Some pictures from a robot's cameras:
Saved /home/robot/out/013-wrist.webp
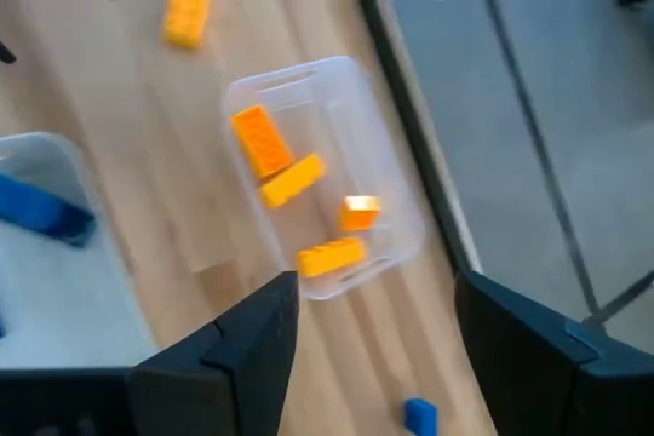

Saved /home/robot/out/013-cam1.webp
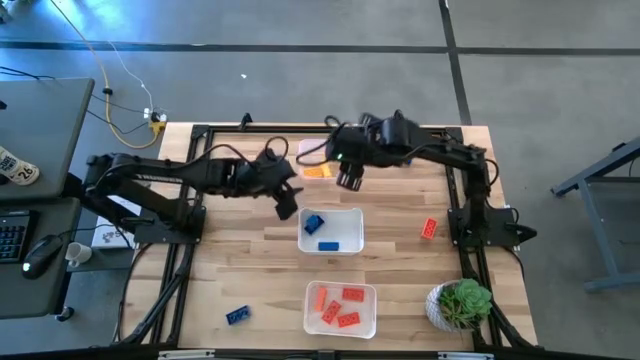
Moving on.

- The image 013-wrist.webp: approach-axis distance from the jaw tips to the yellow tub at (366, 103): 38 centimeters
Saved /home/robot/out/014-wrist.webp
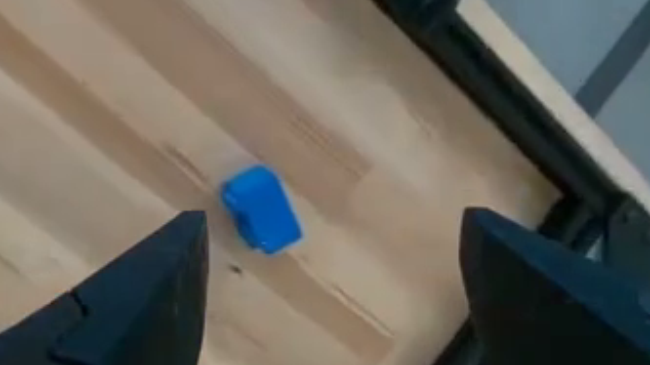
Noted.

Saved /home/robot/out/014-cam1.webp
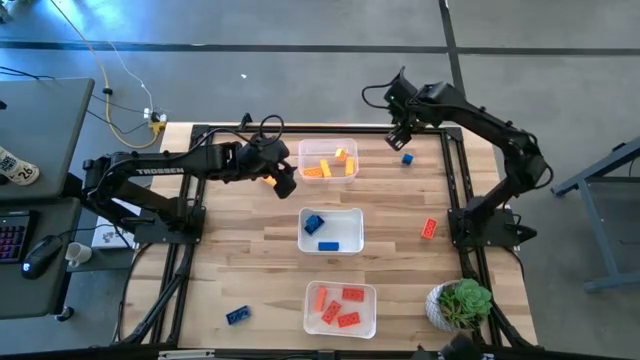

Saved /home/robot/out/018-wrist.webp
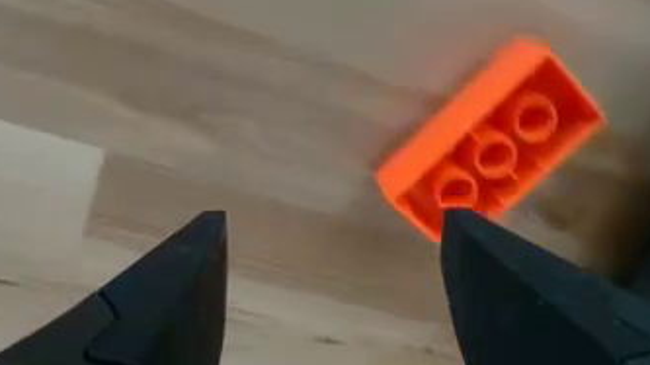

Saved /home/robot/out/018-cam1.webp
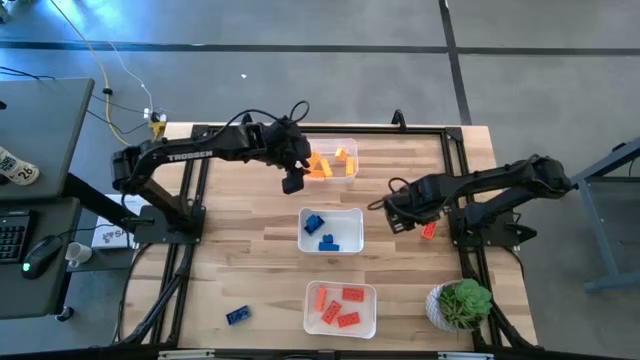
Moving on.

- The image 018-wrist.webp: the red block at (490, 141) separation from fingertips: 10 centimeters
